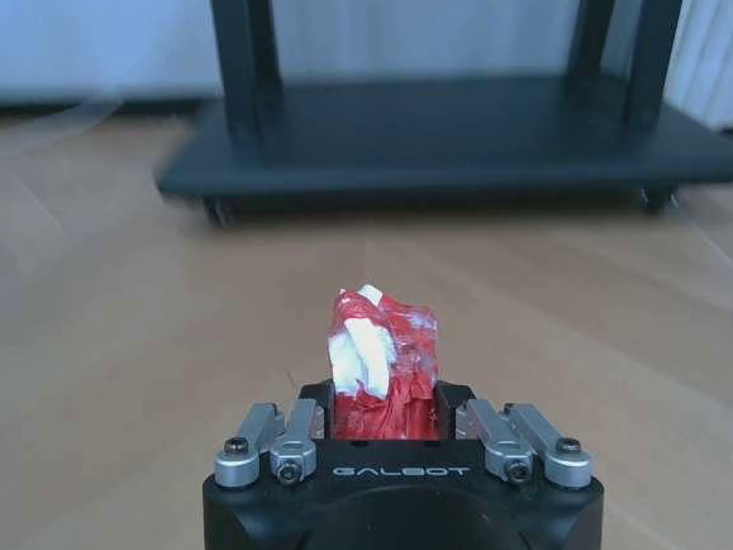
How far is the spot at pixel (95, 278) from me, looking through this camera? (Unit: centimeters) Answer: Its depth is about 55.8 cm.
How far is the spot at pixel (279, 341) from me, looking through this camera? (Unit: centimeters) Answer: Its depth is about 46.7 cm.
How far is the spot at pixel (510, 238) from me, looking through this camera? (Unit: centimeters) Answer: Its depth is about 60.5 cm.
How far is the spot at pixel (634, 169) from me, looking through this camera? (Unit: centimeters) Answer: Its depth is about 56.2 cm.
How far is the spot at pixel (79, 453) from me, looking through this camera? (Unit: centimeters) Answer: Its depth is about 37.1 cm.
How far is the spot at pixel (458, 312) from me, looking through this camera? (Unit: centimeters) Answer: Its depth is about 49.5 cm.
